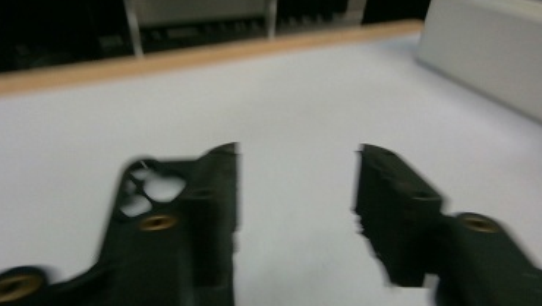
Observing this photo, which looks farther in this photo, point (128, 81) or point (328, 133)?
point (128, 81)

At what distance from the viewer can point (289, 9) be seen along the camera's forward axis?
2385 mm

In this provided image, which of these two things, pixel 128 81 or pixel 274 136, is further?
pixel 128 81

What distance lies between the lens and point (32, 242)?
7.58 inches

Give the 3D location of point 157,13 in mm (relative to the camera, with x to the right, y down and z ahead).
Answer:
(-559, -684, 1569)

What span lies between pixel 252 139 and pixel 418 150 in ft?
0.511

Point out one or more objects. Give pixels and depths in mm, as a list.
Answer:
- tray (500, 65): 366 mm

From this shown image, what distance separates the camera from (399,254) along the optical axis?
0.079m

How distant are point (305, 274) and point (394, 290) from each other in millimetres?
54

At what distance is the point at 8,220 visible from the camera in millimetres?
203

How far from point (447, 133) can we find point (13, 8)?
1.935m

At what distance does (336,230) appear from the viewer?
0.717ft

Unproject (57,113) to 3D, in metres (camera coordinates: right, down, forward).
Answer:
(-0.200, -0.037, 0.297)

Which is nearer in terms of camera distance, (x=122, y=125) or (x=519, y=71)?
(x=122, y=125)

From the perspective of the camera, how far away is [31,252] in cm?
18.7

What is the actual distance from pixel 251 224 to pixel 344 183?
8.6 cm

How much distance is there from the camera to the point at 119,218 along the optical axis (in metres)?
0.204

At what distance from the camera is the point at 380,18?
1.466 m
